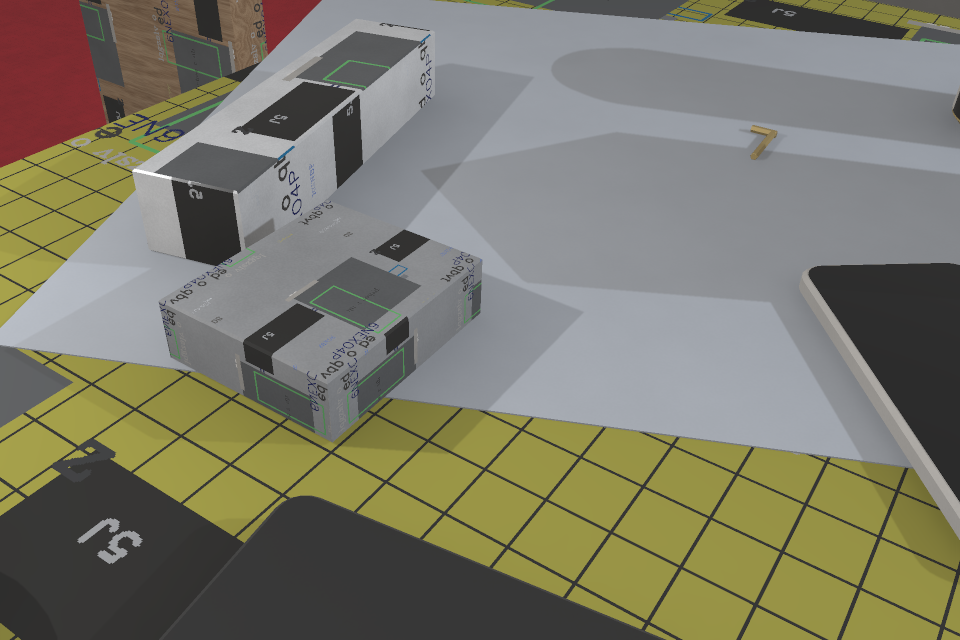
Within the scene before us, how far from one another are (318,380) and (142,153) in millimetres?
224

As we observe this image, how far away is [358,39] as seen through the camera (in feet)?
1.521

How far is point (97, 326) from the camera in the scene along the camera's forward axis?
1.070 ft

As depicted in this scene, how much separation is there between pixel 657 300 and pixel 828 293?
2.48 inches

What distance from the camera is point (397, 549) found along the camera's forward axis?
23.6 cm

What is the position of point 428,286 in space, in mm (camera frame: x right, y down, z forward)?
(-17, -11, 308)

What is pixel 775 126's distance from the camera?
482 mm

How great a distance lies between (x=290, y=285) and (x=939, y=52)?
476mm

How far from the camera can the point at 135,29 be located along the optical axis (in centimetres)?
183.1

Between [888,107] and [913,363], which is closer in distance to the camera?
[913,363]

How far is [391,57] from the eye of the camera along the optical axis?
1.460ft

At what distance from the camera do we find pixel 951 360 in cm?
31.2

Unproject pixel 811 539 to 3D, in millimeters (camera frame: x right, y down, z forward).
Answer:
(94, 62, 259)

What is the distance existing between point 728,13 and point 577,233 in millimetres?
327

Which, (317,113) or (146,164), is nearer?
(146,164)

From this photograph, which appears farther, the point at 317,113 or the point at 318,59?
the point at 318,59

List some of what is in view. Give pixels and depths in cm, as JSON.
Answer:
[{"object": "box", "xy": [323, 315], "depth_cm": 29.3}]

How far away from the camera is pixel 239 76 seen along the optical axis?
515 mm
